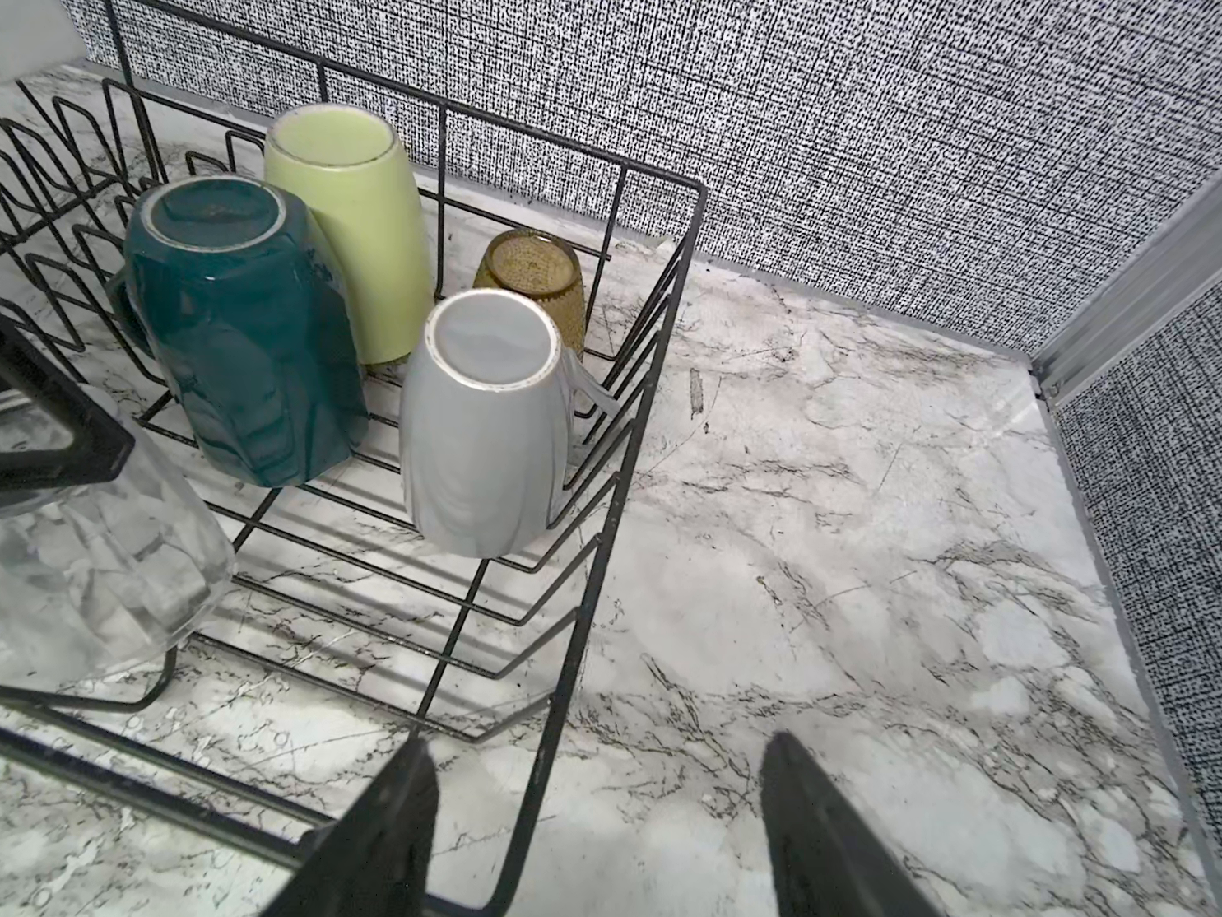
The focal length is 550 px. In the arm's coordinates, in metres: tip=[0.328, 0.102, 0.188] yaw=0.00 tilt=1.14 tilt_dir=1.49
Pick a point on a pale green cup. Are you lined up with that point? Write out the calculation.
Pale green cup: pixel (342, 211)
Where the gripper would land if lowered vertically: (549, 818)
Gap right in the picture: about -0.107 m
Gap up in the picture: about 0.227 m
Picture right, in the arm's axes = (cos(yaw), sin(yaw)) = (cos(0.00), sin(0.00)) = (1.000, 0.000)
Picture up, in the arm's axes = (-sin(yaw), cos(yaw)) = (0.000, 1.000)
Move = gap right * picture right + gap up * picture up = -0.107 * (1.000, 0.000) + 0.227 * (0.000, 1.000) = (-0.107, 0.227) m
Target = tip + move = (0.328, 0.102) + (-0.107, 0.227) = (0.221, 0.329) m
Length of the move = sqrt((-0.107)^2 + 0.227^2) = 0.251 m
Lined up (within 0.02 m)? 0.251 >= 0.02, so no
